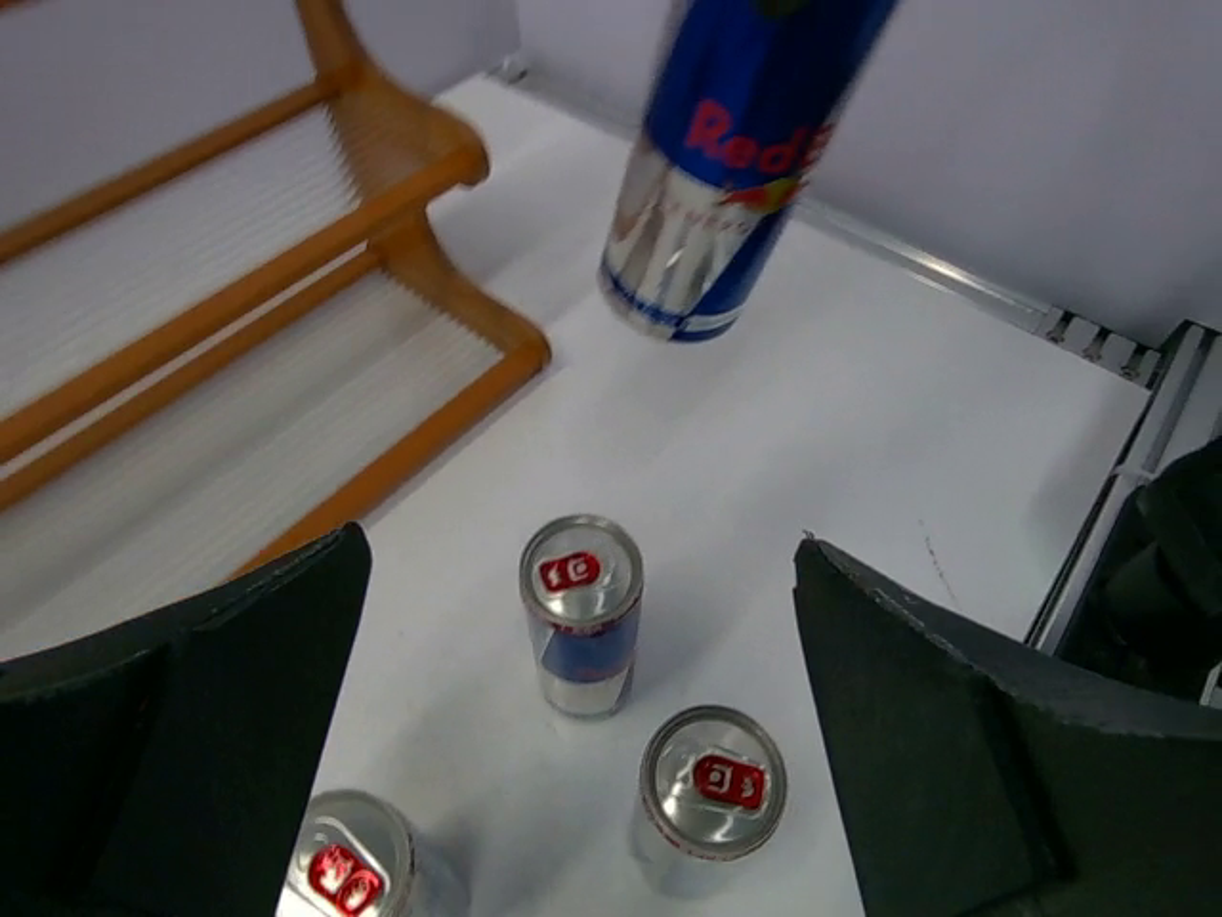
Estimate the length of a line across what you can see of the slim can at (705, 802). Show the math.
Actual span ≈ 4.9 cm
Endpoints: (638, 792), (780, 814)
Span in the image = √((780 − 638)² + (814 − 792)²) = 144 px
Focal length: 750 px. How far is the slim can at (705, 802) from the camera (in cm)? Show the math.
Distance from the camera = focal length × actual span ÷ span in the image = 750 × 4.9 ÷ 144 = 25.5 cm
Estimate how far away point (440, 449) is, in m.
0.496
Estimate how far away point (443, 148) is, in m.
0.442
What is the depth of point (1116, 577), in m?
0.425
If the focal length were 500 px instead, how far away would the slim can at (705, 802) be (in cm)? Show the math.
Distance from the camera = focal length × actual span ÷ span in the image = 500 × 4.9 ÷ 144 = 17.0 cm
